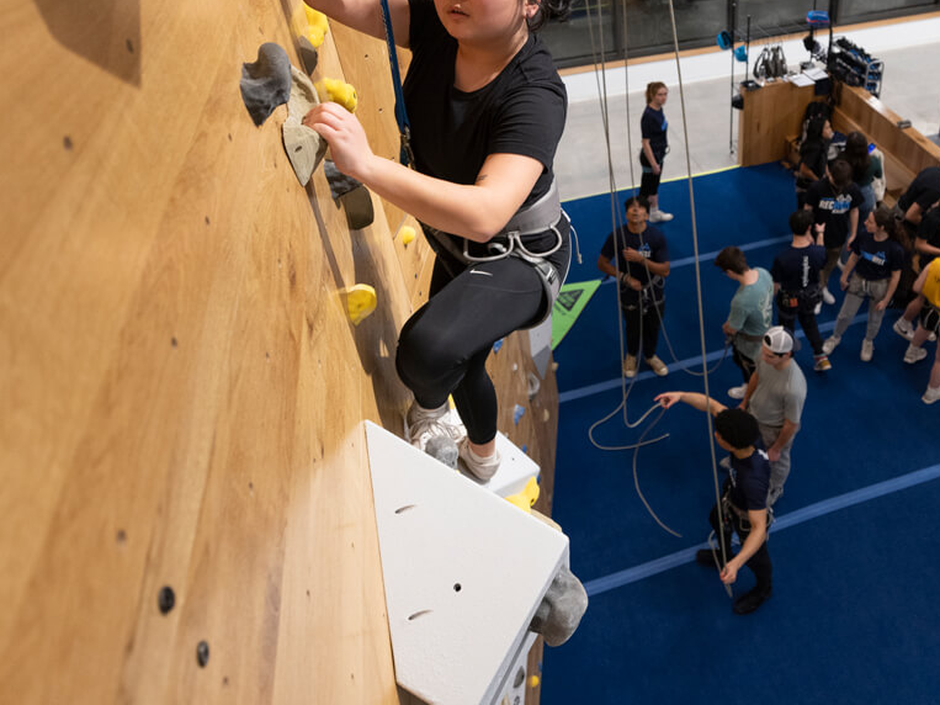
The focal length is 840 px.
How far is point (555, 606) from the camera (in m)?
1.805
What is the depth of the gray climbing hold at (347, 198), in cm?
182.2
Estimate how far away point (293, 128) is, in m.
1.448
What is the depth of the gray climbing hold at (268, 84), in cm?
129.6
